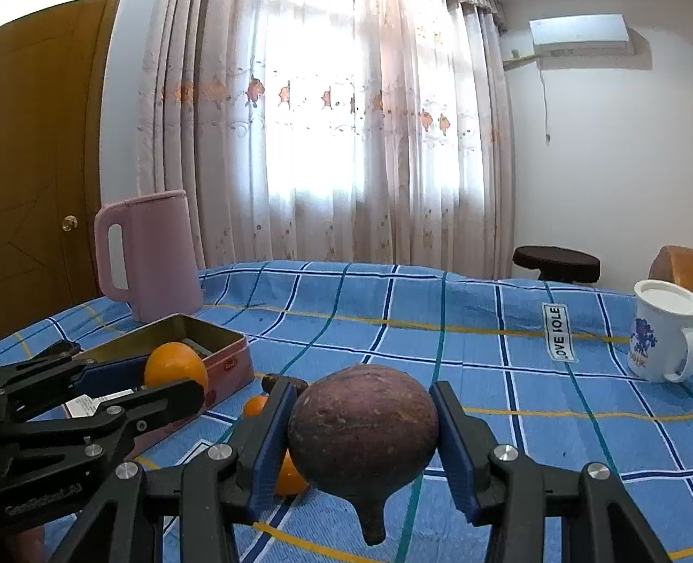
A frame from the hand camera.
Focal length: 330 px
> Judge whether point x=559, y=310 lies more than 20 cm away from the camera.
yes
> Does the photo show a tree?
no
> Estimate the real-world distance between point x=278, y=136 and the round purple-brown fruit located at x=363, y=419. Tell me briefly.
~130.1 cm
